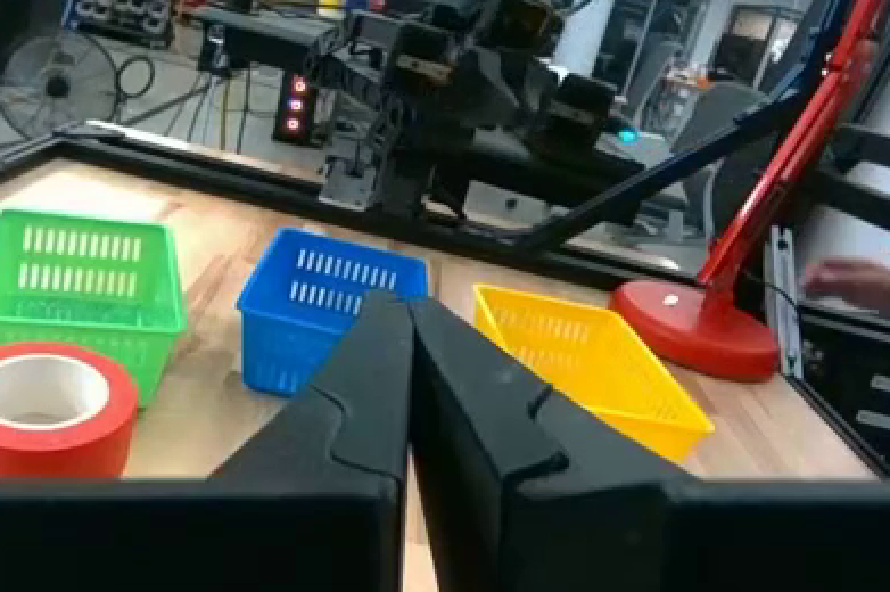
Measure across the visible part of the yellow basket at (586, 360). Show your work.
Actual span ~ 15.5 cm
Edge pixels: (501, 287), (701, 438)
Apparent span = sqrt((701 - 501)**2 + (438 - 287)**2) = 251 px
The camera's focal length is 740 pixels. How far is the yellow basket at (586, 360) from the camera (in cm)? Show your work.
Depth = focal length * actual span / apparent span = 740 * 15.5 / 251 = 45.7 cm
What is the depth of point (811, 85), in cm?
67.4
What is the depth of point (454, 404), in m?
0.075
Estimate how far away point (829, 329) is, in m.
0.678
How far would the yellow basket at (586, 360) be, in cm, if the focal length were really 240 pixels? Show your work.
Depth = focal length * actual span / apparent span = 240 * 15.5 / 251 = 14.8 cm
